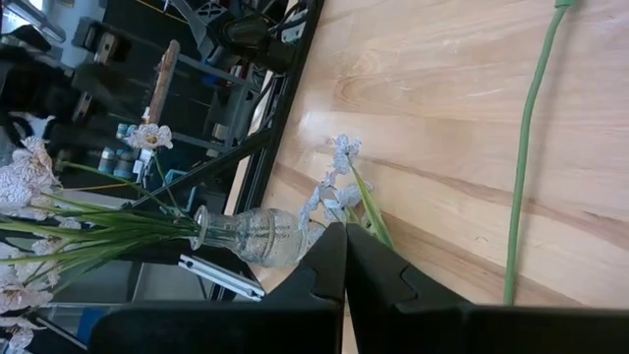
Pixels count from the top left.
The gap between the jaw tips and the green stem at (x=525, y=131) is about 16.9 cm.
